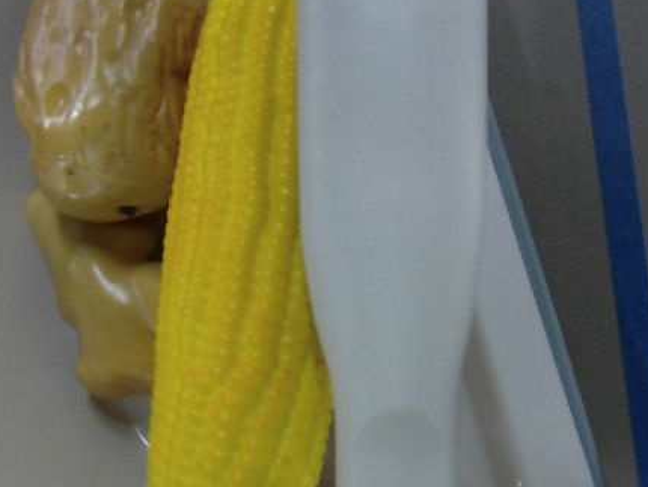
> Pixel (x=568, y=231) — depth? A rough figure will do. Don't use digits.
two hundred ten millimetres
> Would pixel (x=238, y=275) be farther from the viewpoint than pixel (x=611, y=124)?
nope
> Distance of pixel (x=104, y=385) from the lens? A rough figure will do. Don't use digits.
two hundred thirteen millimetres
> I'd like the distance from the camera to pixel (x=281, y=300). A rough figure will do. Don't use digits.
one hundred fifty millimetres
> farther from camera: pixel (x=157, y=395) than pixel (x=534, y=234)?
nope
